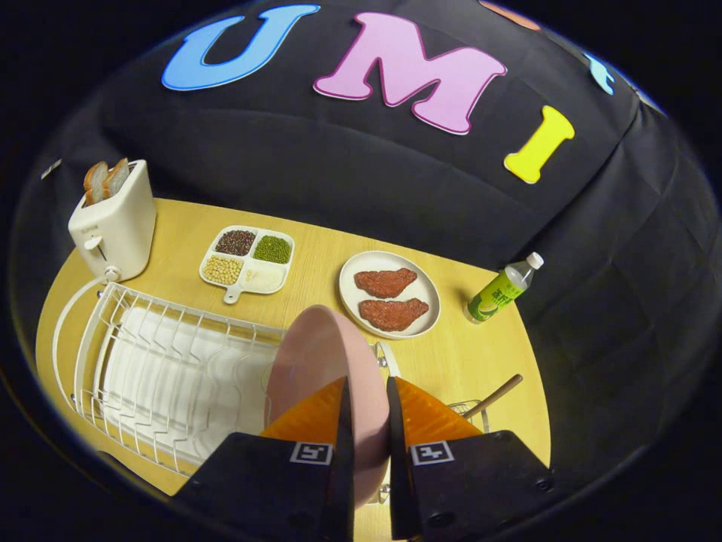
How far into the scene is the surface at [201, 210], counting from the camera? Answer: I'd estimate 0.468 meters.
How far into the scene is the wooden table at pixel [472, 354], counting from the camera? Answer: I'd estimate 0.409 meters.
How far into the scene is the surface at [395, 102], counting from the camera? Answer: I'd estimate 0.381 meters.
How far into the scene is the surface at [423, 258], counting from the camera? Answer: I'd estimate 0.569 meters.
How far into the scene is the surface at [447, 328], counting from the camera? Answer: I'd estimate 0.438 meters.
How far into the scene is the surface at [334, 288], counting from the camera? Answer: I'd estimate 0.430 meters.
